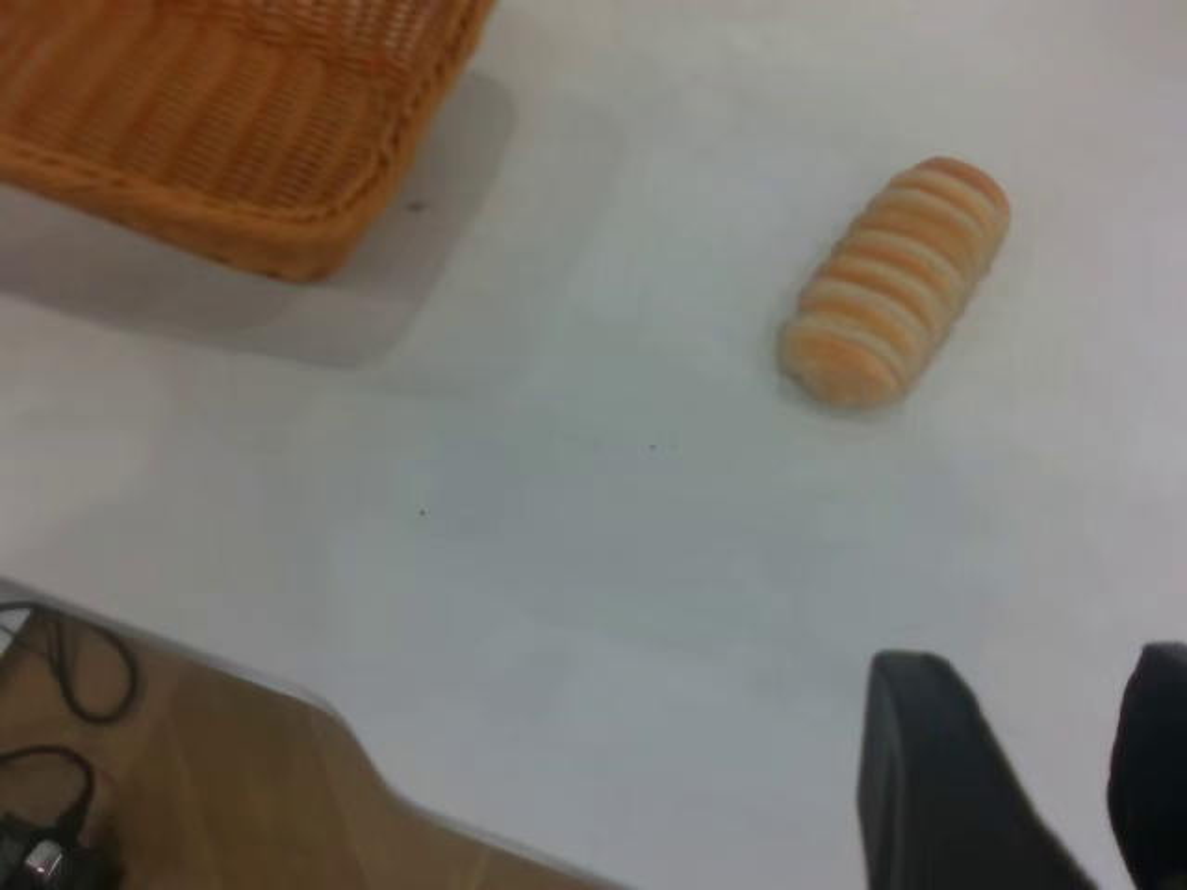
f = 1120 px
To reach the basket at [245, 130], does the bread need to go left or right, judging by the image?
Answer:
left
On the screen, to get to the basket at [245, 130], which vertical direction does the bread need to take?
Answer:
up
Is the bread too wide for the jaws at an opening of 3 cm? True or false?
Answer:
true
